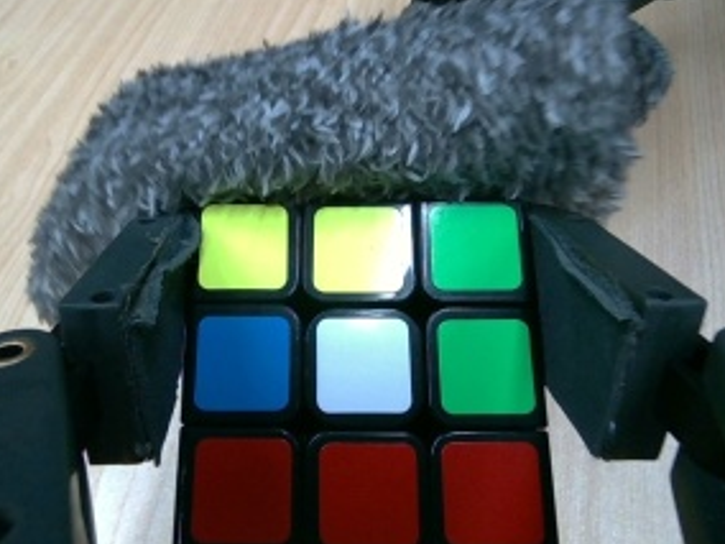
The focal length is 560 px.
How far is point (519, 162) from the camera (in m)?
0.094
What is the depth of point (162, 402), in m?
0.079
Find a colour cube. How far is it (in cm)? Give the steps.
Location: (366, 438)
Opposite edges: (185, 380), (542, 380)
Size in pixels = 542 - 185 = 357 px
Real size ≈ 5.6 cm
Distance = focal length * real size / size in pixels = 560 * 5.6 / 357 = 8.8 cm
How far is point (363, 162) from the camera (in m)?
0.095
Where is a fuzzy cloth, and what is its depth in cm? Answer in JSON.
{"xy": [470, 98], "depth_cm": 9.0}
